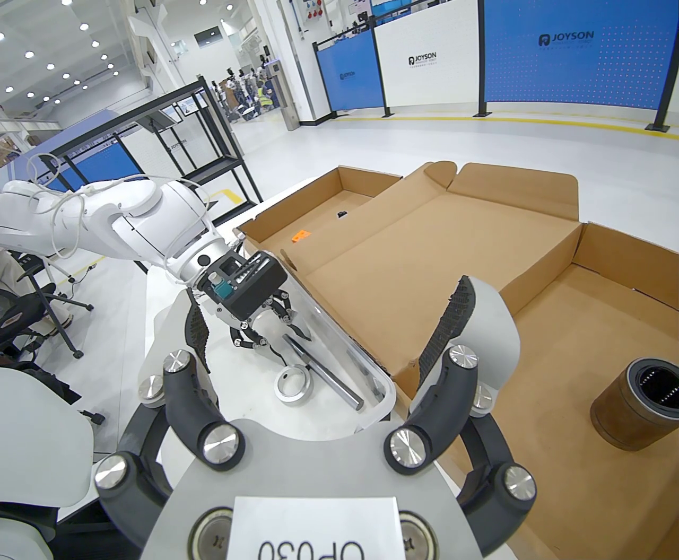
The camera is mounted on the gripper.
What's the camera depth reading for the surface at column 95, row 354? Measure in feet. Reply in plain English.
Maybe 5.4 feet.
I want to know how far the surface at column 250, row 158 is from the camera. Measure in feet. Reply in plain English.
12.5 feet from the camera.
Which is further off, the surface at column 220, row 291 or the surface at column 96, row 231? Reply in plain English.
Looks like the surface at column 96, row 231.
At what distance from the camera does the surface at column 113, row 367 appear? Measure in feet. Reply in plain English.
The depth is 4.9 feet.
